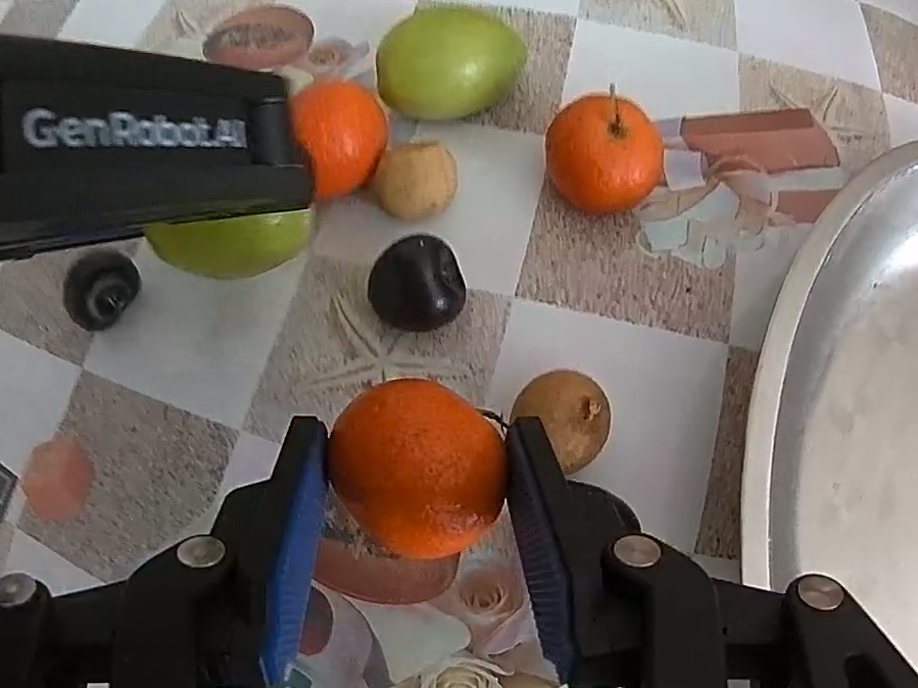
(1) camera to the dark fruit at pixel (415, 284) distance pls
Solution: About 17.1 cm
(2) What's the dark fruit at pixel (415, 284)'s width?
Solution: About 2.7 cm
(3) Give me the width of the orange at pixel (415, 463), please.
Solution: About 3.5 cm
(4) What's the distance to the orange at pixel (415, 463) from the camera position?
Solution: About 10.7 cm
